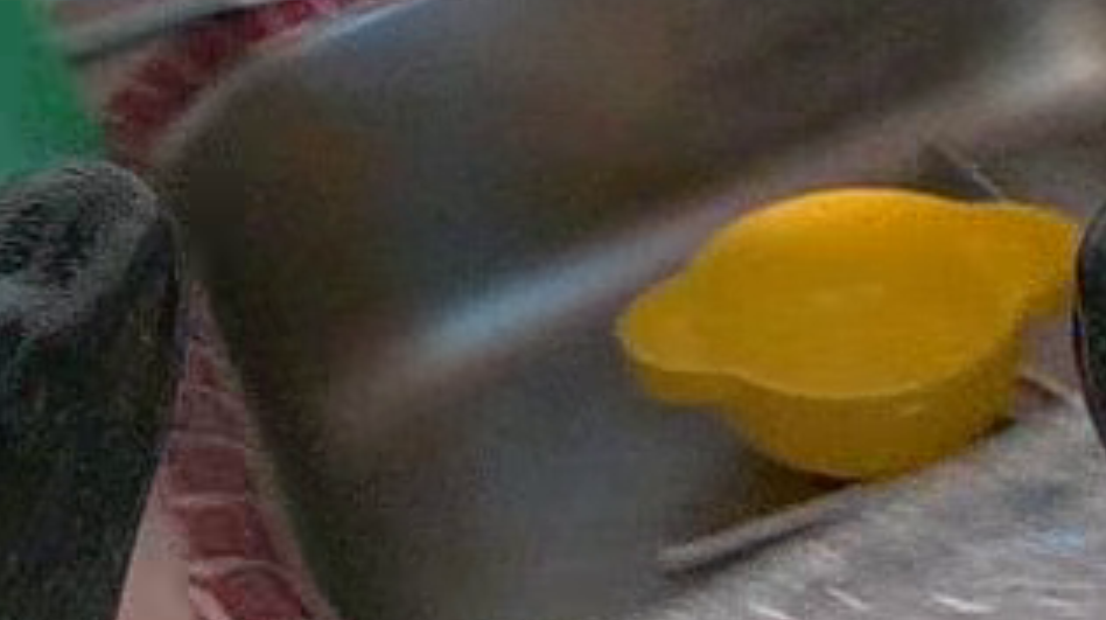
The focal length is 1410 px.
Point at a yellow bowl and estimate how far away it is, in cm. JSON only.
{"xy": [848, 324], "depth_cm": 42.5}
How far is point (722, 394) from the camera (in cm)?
41.6
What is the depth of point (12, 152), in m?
0.352
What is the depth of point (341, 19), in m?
0.460
